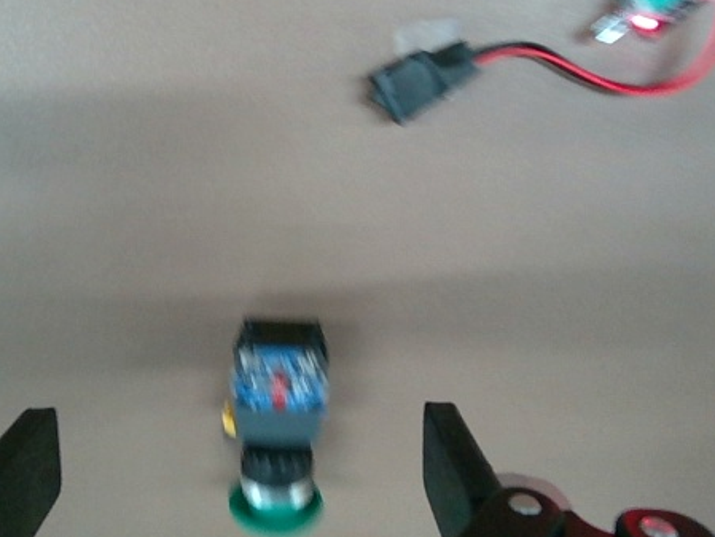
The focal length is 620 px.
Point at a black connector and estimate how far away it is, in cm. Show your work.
Position in the image: (422, 78)
Opposite edges: (379, 104), (467, 46)
Span in pixels = √((467 - 379)² + (104 - 46)²) = 105 px
Real span ≈ 3.7 cm
Depth = focal length × real span / span in pixels = 620 × 3.7 / 105 = 21.8 cm
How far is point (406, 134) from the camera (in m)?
0.235
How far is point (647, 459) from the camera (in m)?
0.259
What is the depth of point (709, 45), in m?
0.225
